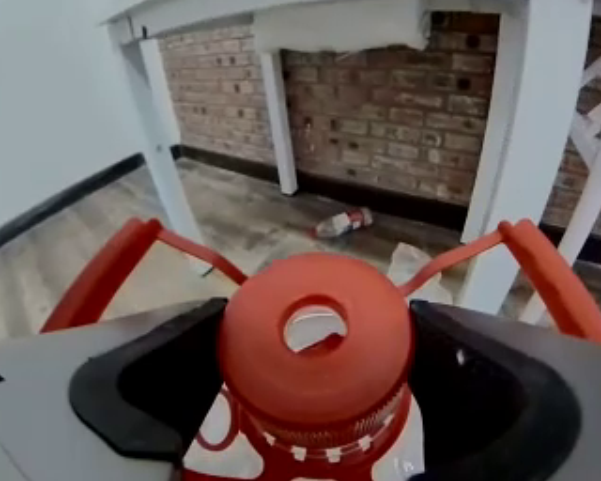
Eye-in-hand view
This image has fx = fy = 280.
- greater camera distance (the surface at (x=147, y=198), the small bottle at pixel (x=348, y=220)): the surface at (x=147, y=198)
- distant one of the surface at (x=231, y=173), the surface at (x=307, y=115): the surface at (x=231, y=173)
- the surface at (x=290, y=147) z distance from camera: 105.8 centimeters
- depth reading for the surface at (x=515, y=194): 23.1 centimeters
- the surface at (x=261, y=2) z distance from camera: 24.0 centimeters
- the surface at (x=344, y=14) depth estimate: 47.4 centimeters
